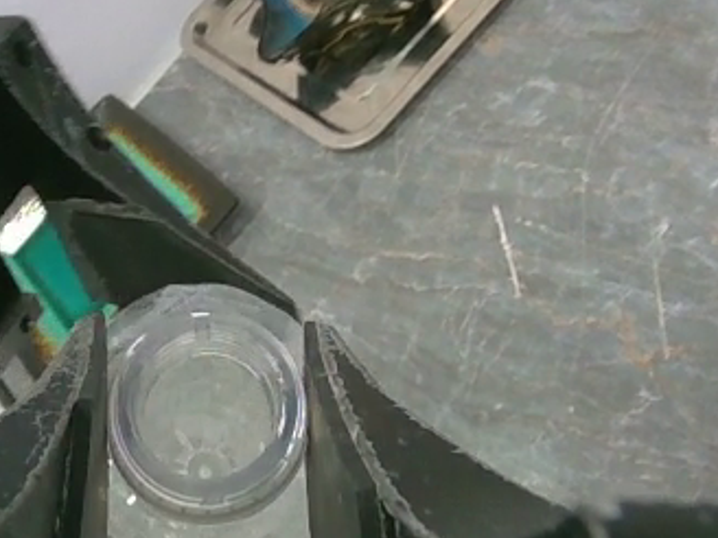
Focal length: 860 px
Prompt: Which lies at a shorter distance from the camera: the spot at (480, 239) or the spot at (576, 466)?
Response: the spot at (576, 466)

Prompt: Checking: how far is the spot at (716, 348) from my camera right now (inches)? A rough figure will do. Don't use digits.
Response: nineteen inches

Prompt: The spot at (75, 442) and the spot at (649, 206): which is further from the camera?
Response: the spot at (649, 206)

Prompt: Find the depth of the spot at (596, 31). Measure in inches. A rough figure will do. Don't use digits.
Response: twenty-four inches

